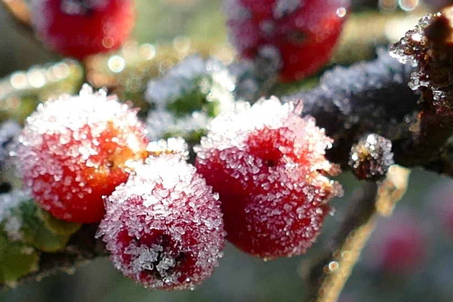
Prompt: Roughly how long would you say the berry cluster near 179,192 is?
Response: About 2.0 centimeters.

